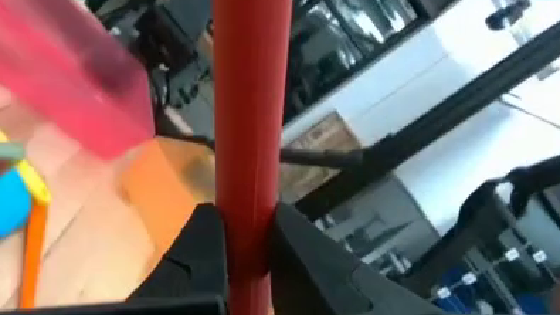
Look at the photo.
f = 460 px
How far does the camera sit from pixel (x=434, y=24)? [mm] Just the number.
4942
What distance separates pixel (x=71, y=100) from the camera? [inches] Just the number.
18.8
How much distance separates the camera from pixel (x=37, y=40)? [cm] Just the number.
56.6
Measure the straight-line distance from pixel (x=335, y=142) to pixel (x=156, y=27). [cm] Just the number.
477.7
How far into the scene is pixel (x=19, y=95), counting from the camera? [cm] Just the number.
45.7
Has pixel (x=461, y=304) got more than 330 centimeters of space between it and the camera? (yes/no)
Yes.
